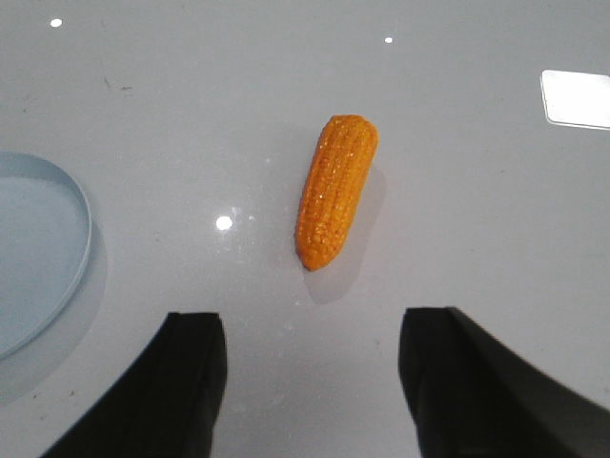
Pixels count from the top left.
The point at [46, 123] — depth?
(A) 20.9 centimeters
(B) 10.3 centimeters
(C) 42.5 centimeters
(C)
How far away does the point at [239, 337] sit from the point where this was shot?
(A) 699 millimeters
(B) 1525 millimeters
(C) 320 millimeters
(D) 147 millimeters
(C)
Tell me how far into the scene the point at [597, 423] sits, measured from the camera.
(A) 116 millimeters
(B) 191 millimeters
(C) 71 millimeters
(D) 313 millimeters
(C)
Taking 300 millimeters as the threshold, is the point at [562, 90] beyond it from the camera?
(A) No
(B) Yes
(B)
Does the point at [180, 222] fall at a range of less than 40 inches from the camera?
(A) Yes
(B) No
(A)
